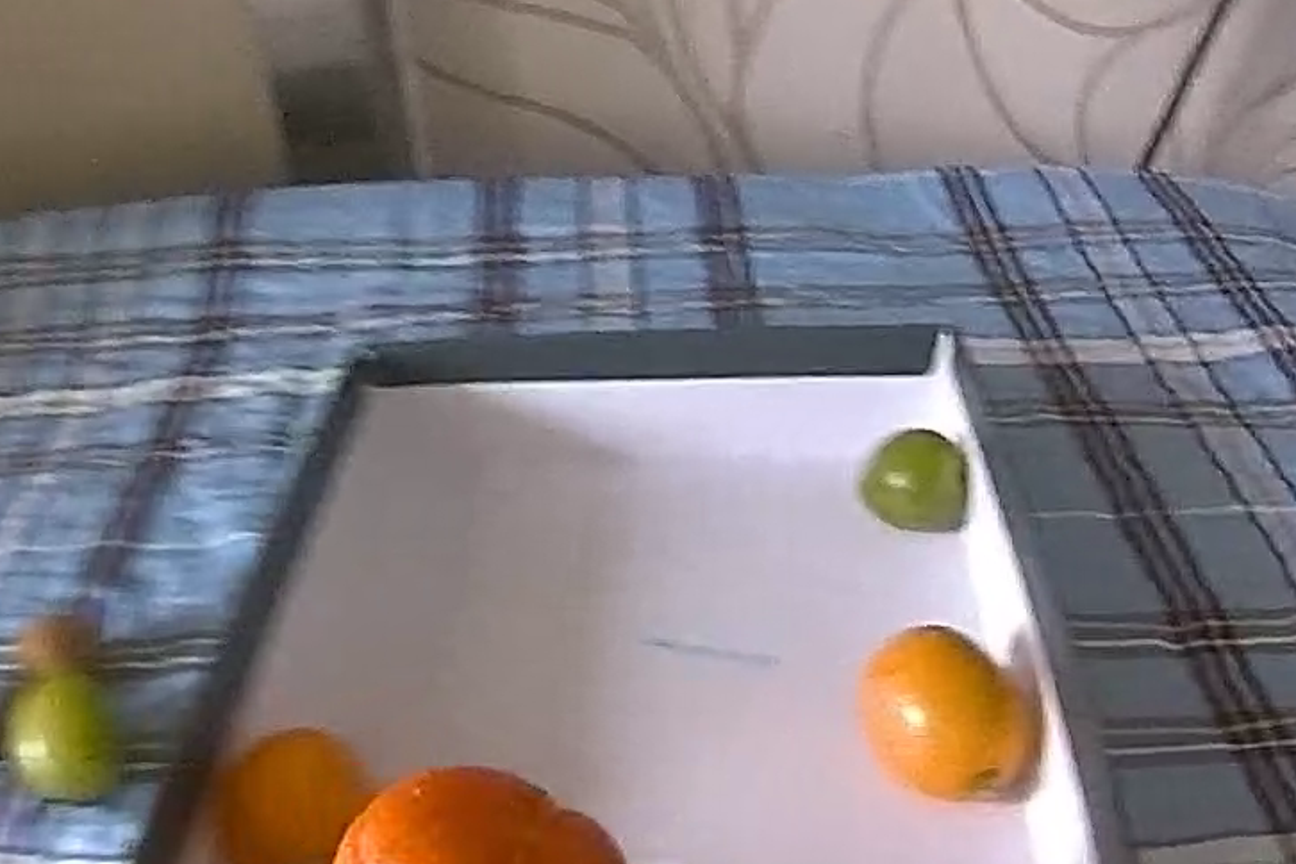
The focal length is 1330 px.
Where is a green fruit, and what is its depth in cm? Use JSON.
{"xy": [920, 475], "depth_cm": 32.7}
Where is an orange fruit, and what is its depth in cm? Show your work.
Position in the image: (943, 707)
Edge pixels: (950, 625), (950, 802)
Apparent size = 802 - 625 = 177 px
Actual size: about 3.6 cm
Distance from the camera = focal length * actual size / apparent size = 1330 * 3.6 / 177 = 27.1 cm
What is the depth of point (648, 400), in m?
0.370
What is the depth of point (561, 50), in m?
0.621
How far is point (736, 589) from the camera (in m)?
0.327
